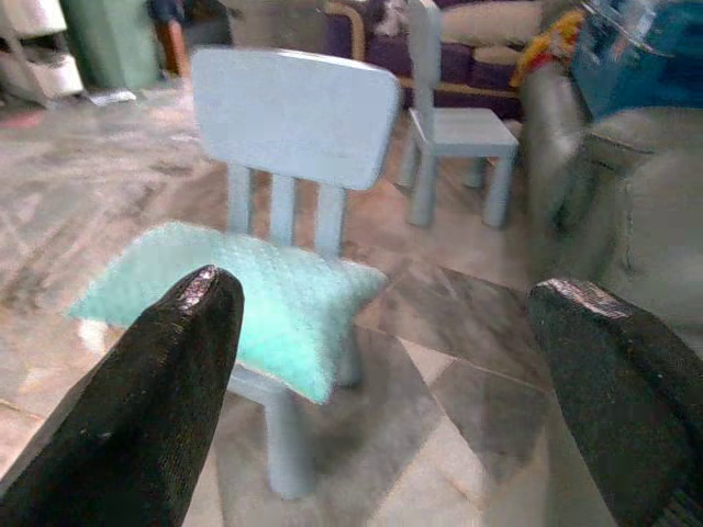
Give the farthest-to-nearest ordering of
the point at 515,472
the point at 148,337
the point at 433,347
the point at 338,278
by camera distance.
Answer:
the point at 433,347
the point at 515,472
the point at 338,278
the point at 148,337

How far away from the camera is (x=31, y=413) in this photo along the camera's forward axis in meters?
0.92

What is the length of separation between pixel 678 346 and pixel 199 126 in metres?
0.84

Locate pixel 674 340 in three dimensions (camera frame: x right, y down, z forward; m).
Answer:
(0.051, 0.013, 0.071)

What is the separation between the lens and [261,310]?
24.99 inches

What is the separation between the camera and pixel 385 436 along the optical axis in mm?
904

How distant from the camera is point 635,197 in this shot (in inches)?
22.75

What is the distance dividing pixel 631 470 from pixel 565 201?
0.95 metres

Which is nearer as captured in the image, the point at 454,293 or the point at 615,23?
the point at 615,23

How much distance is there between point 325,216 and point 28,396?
0.76 meters

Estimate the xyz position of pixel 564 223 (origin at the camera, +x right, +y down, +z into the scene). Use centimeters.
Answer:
(44.3, -7.3, 95.2)

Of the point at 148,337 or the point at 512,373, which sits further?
the point at 512,373

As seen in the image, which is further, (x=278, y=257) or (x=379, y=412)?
(x=379, y=412)

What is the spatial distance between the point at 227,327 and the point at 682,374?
0.257 ft

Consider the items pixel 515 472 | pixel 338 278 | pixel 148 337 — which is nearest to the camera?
pixel 148 337

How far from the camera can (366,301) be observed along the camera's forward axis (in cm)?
70.9

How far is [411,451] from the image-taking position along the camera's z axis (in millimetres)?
881

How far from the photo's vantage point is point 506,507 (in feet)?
2.65

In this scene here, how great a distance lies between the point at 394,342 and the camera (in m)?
1.10

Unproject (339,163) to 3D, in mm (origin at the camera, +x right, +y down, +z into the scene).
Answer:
(-23, -154, 731)

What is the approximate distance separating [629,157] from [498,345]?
550mm

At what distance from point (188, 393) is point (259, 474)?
87.3 cm

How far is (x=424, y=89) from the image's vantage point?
48.99 inches
